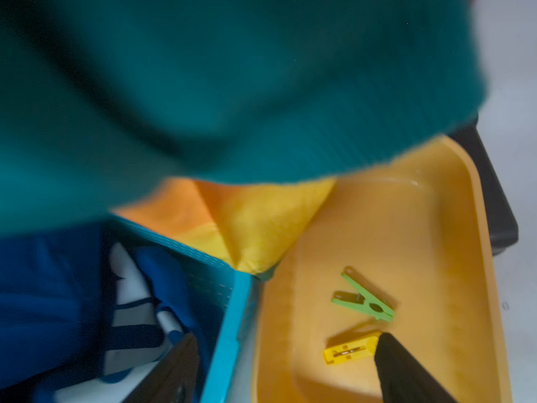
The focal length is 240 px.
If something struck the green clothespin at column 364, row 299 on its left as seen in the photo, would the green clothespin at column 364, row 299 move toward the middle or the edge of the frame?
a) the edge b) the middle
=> a)
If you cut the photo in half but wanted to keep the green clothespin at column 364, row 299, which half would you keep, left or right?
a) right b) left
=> a)
